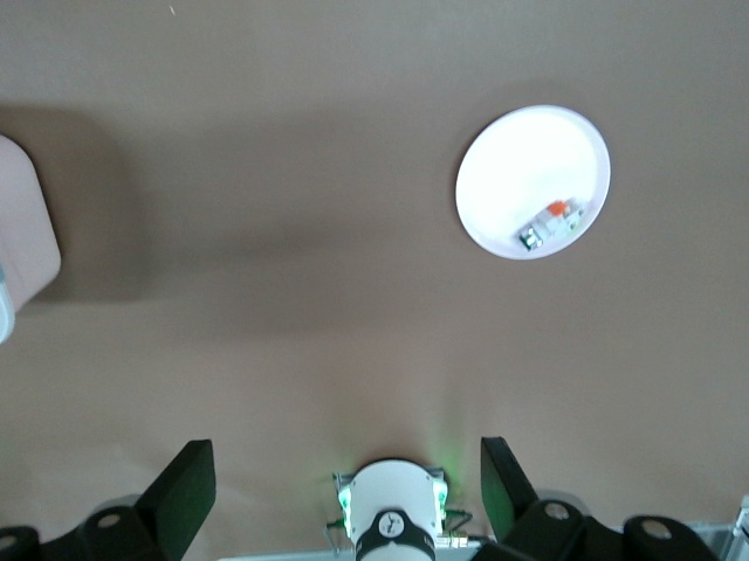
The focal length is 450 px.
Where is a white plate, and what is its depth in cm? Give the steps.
Location: (542, 154)
Endpoints: (457, 182), (609, 182)
Span in pixels = 609 − 457 = 152 px
Physical span ≈ 18.5 cm
Distance = focal length × physical span / span in pixels = 450 × 18.5 / 152 = 54.8 cm
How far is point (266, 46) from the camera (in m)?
0.491
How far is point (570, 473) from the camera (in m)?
0.786
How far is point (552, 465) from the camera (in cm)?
77.7
